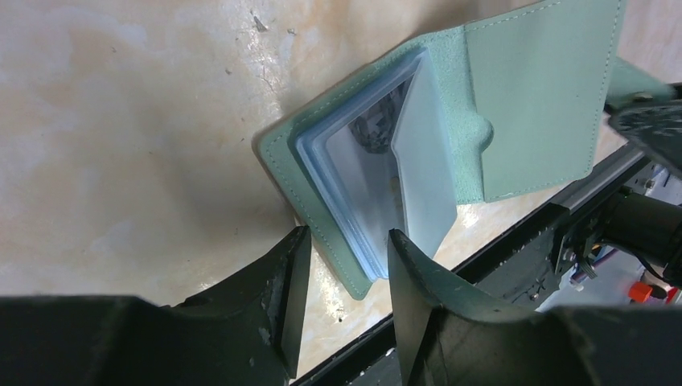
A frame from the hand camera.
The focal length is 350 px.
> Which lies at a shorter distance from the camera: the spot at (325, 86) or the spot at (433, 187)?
the spot at (325, 86)
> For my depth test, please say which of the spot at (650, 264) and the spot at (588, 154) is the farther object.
the spot at (650, 264)
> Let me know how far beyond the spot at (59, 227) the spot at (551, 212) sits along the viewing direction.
8.6 in
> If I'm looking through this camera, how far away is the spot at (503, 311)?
1.5 in
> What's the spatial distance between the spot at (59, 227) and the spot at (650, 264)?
18.3 in
